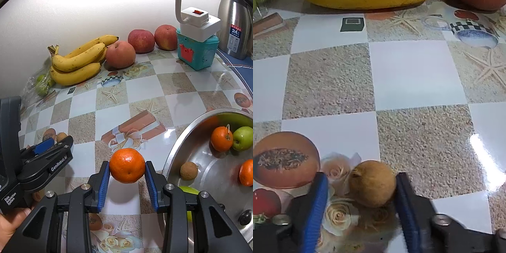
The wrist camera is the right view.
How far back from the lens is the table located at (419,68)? Estimated at 16.0 cm.
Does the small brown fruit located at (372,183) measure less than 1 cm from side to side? No.
